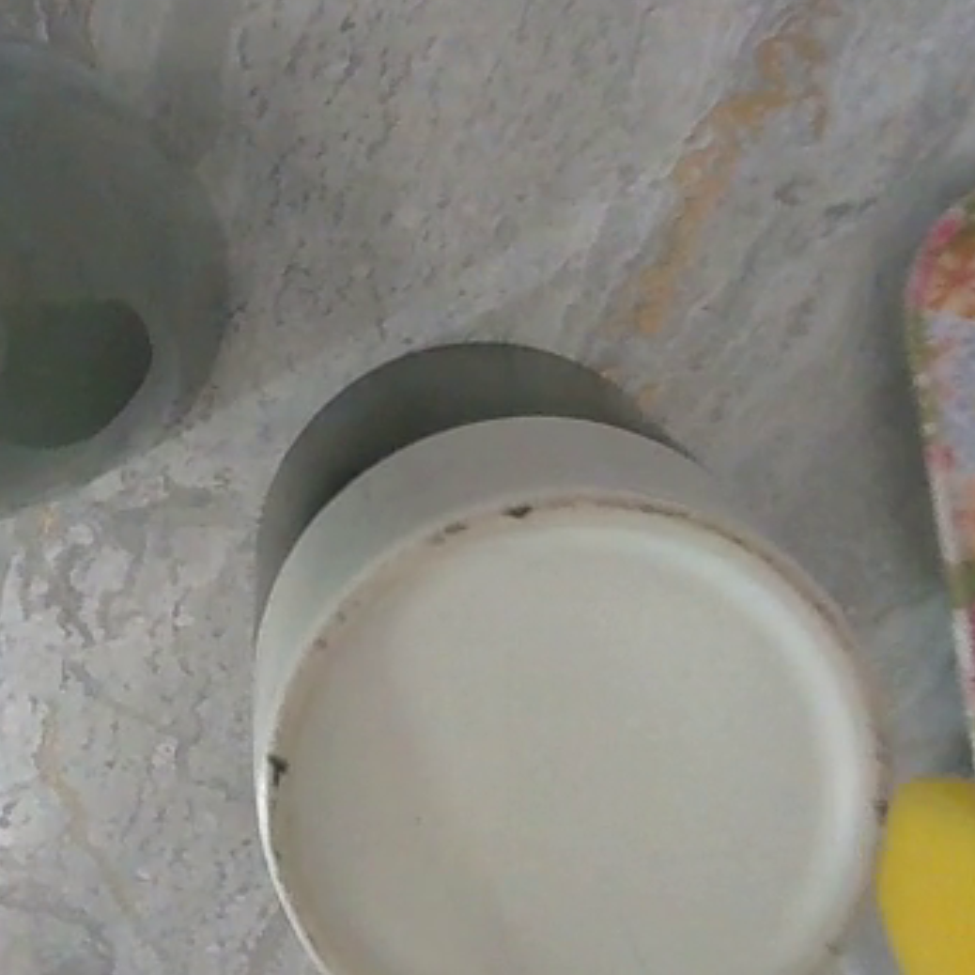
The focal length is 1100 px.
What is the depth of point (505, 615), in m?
0.114
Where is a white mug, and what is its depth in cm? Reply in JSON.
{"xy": [567, 776], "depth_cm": 11.6}
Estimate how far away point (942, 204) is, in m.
0.206
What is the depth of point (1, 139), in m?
0.122
